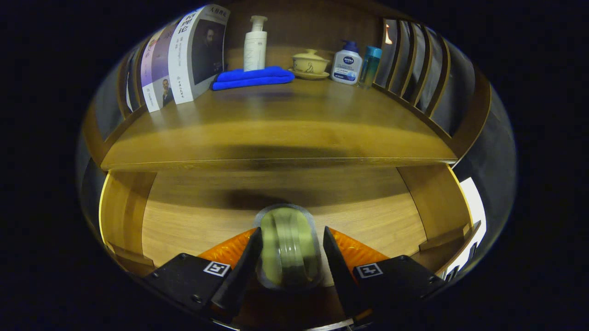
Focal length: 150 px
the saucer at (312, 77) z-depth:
0.24 m
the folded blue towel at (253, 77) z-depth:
0.19 m
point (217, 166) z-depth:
0.09 m
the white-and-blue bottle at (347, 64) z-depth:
0.23 m
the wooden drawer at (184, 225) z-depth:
0.15 m
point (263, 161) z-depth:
0.09 m
